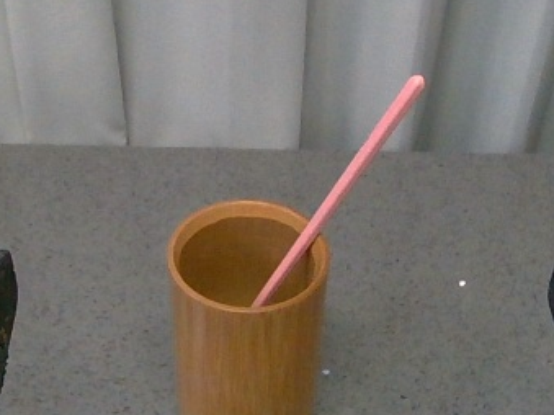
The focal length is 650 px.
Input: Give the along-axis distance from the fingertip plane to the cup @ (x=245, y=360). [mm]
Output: About 136 mm.
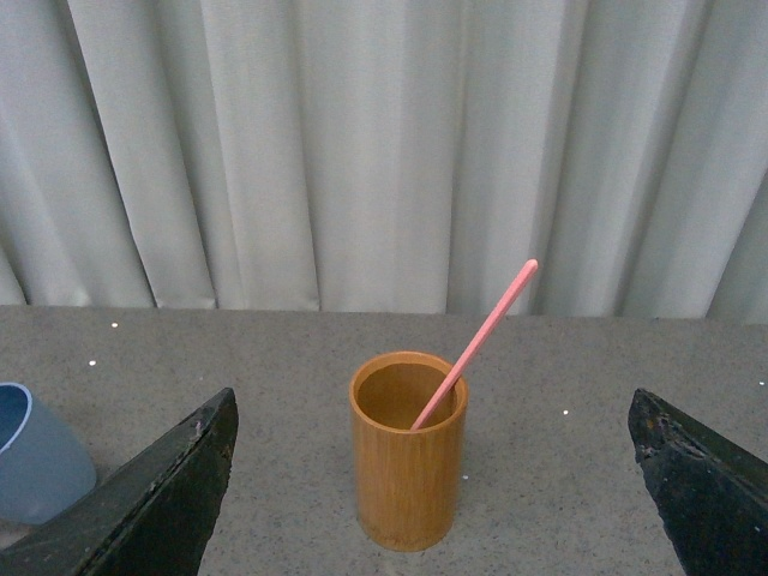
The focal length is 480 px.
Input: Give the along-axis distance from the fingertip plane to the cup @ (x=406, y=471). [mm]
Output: About 136 mm.
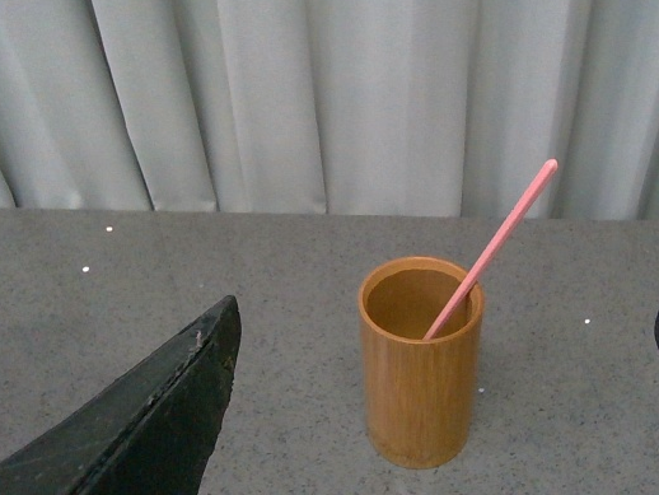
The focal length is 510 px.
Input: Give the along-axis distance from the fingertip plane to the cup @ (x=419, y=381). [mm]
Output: About 136 mm.
